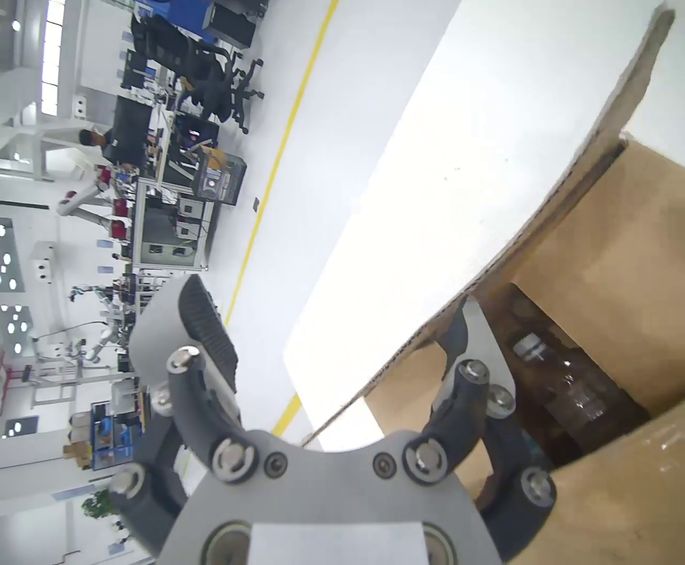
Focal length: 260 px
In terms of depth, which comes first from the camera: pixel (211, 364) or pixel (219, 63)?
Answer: pixel (211, 364)
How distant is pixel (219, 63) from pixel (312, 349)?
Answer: 2.97 m
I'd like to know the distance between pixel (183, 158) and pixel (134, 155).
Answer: 0.50 m
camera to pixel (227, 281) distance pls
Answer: 2.98 m
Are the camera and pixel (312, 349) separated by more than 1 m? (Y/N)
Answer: N
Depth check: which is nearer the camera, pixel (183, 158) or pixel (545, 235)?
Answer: pixel (545, 235)
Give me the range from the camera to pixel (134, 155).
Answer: 2.63 m
